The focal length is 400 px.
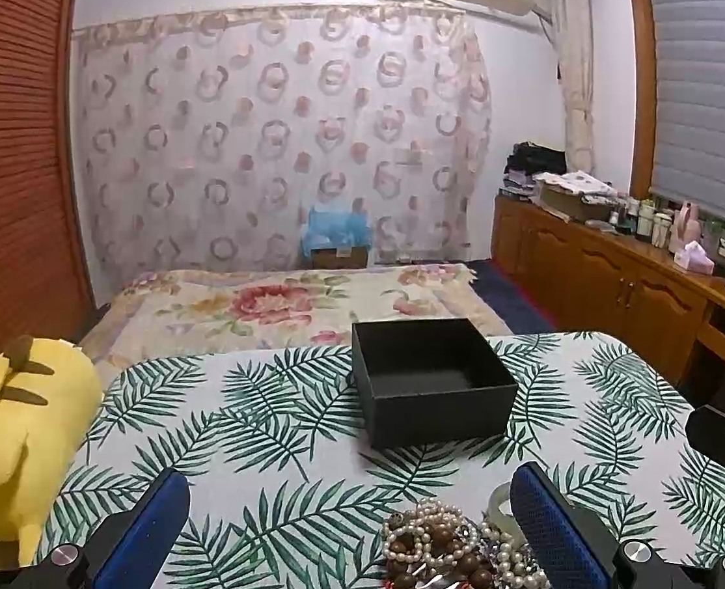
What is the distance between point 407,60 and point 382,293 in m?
1.452

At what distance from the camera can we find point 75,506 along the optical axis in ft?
0.748

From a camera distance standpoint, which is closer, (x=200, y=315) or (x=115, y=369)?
(x=115, y=369)

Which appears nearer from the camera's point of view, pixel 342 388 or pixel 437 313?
pixel 342 388

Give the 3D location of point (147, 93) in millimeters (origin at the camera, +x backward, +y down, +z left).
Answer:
(-1728, -1126, 1115)

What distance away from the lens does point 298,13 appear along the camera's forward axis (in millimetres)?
1761

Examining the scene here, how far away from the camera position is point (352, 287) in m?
1.415

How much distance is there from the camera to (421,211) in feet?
7.455

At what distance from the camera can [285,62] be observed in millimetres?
1858

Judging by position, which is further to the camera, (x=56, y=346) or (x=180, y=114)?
(x=180, y=114)

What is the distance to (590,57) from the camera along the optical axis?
174.7cm

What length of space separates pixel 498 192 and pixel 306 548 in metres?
2.445

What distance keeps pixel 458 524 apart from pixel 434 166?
85.67 inches

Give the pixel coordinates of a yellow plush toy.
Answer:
(7,448)

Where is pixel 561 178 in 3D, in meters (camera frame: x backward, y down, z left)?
(-1.801, -0.622, -0.998)

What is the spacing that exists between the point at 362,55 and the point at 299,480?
219.2 cm

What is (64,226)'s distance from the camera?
3.289ft

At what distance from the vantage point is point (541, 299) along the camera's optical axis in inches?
77.26
